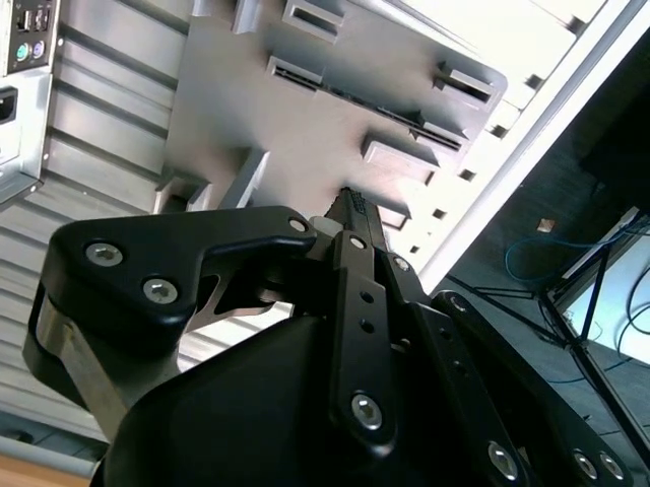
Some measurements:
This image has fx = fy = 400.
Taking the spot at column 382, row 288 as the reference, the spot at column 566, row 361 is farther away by 58 inches.
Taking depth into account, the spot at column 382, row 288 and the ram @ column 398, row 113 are 9 inches apart.
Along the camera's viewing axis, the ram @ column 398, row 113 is 11 inches out.
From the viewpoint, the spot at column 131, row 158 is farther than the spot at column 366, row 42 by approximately 2 inches.
